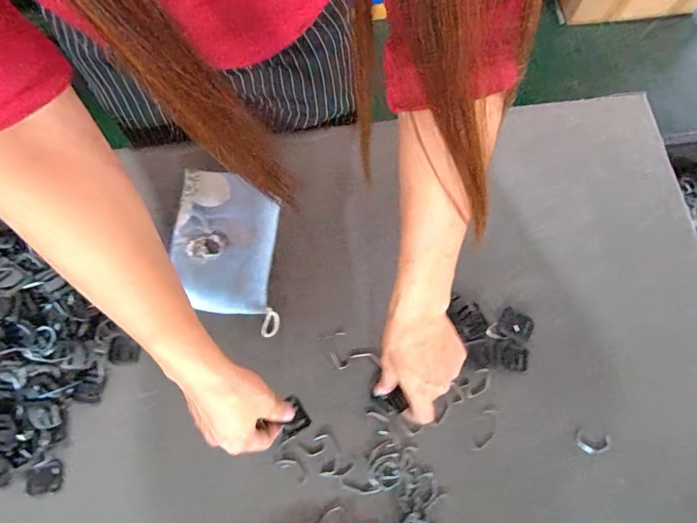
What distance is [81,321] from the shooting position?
1.443ft

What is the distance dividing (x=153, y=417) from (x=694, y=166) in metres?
0.957

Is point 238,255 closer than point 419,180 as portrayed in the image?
No

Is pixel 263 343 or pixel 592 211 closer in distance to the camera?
pixel 263 343

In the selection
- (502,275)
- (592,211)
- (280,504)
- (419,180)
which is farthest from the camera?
(592,211)

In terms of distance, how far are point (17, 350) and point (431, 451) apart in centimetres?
42.6

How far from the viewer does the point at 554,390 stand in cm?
45.1

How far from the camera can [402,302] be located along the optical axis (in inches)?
13.89

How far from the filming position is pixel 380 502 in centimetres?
41.5

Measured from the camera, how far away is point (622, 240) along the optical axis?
1.699 feet

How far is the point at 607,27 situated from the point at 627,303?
1.338 m

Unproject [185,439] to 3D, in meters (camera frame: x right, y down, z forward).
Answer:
(-0.173, 0.188, 0.444)

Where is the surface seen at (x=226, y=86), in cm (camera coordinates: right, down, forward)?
(-12.8, -18.4, 44.1)

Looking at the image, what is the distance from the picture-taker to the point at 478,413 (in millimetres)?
443

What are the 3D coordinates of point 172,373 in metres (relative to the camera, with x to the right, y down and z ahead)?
(-0.135, 0.085, 0.321)

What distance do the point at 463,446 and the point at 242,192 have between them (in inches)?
14.21

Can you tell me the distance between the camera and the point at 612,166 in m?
0.546

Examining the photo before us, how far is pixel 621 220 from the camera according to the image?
52.9cm

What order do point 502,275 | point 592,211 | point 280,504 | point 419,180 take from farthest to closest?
1. point 592,211
2. point 502,275
3. point 280,504
4. point 419,180

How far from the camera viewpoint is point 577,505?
413mm

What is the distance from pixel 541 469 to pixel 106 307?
0.430 metres

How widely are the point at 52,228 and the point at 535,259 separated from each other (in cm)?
46.1

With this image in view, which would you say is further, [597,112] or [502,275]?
[597,112]
